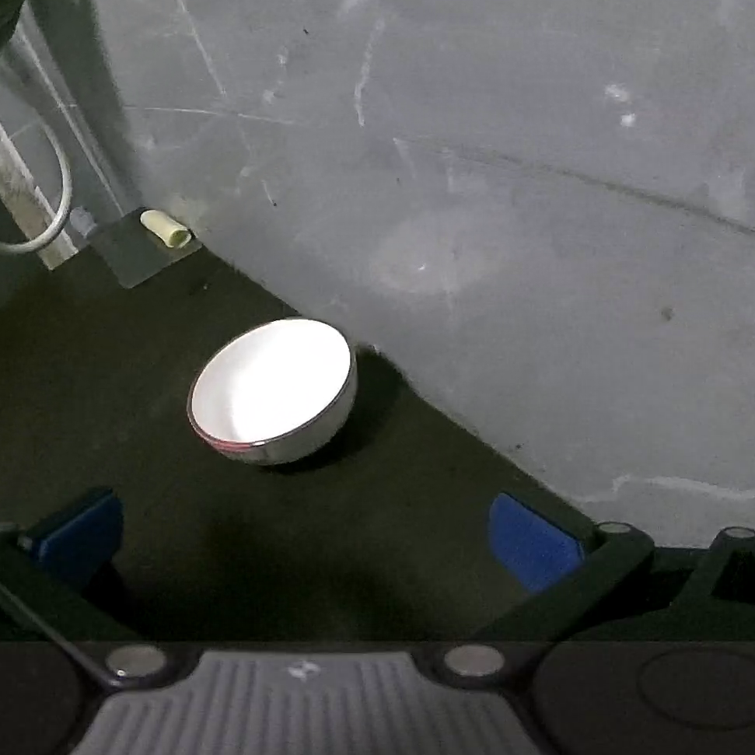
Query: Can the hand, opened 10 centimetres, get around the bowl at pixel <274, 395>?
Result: Yep
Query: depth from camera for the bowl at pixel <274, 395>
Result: 27.5 centimetres
